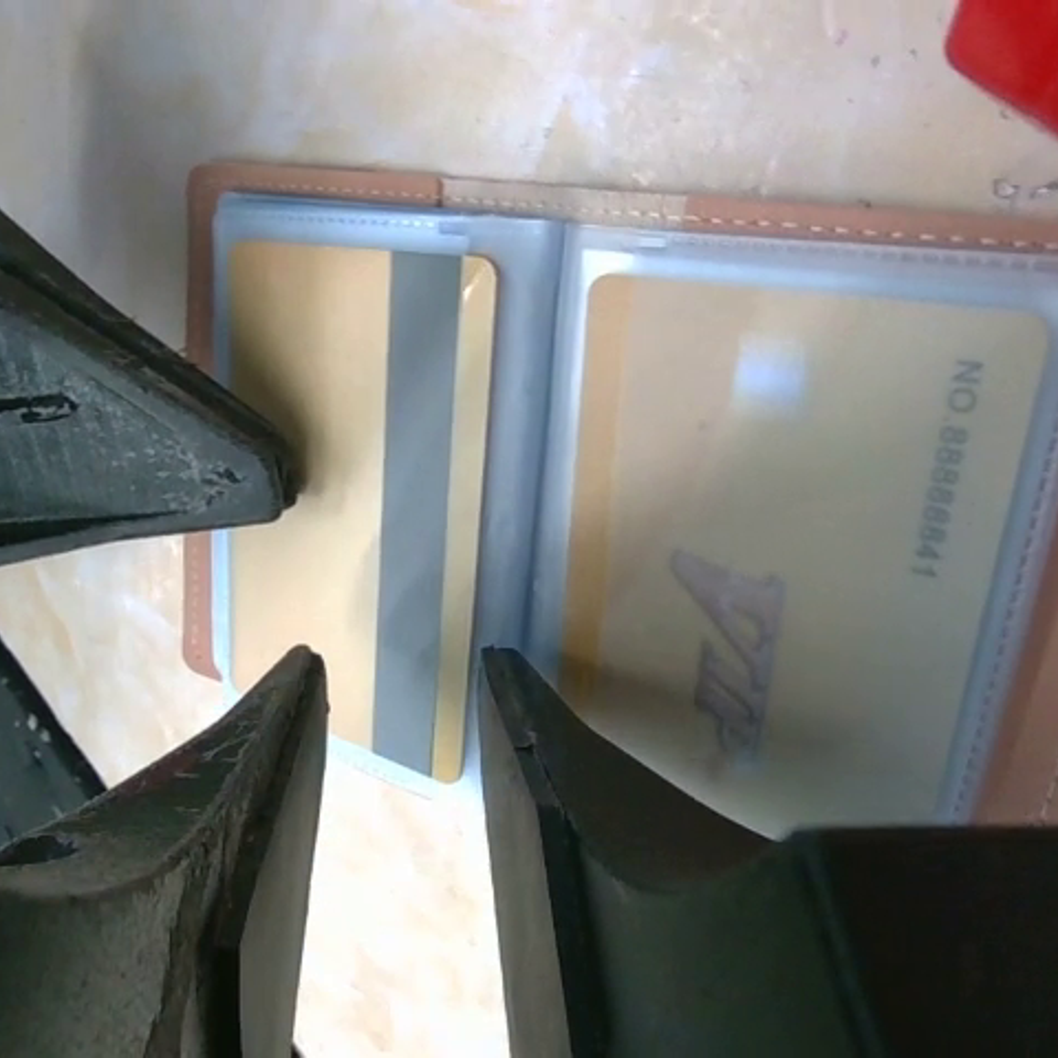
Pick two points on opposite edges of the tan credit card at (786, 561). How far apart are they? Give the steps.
Actual size ≈ 5.6 cm
Edges: (570, 541), (991, 580)
Size in pixels = sqrt((991 - 570)^2 + (580 - 541)^2) = 423 px
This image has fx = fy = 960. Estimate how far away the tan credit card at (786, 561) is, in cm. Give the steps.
Depth = focal length * actual size / size in pixels = 960 * 5.6 / 423 = 12.7 cm
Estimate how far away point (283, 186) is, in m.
0.168
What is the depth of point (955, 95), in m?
0.105
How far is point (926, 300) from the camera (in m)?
0.111
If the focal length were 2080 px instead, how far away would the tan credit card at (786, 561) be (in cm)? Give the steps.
Depth = focal length * actual size / size in pixels = 2080 * 5.6 / 423 = 27.5 cm
